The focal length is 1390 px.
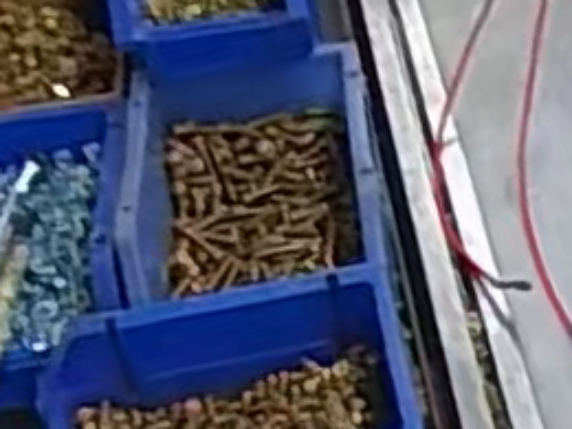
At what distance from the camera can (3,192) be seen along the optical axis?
761mm

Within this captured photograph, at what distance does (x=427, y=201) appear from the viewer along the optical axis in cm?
80.9

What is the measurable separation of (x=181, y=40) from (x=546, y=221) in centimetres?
22.3

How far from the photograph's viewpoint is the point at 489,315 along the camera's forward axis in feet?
2.416

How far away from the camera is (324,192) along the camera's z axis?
743 mm

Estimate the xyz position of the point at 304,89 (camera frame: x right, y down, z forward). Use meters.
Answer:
(0.011, -0.067, 0.762)

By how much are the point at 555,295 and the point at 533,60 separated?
0.187 metres

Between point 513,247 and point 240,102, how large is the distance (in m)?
0.171

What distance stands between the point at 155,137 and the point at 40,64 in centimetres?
11.8

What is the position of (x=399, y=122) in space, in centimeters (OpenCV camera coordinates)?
(7.0, -5.7, 86.0)

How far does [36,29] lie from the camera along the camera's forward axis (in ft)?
2.870

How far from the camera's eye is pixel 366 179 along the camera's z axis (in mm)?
659

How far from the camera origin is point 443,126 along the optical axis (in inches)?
33.50

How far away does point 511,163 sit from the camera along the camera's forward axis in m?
0.817

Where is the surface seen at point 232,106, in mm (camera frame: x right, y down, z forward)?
(-28, -58, 767)

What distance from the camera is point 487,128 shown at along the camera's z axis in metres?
0.836

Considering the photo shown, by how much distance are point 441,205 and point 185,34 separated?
0.177 metres

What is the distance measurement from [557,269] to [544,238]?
24 mm
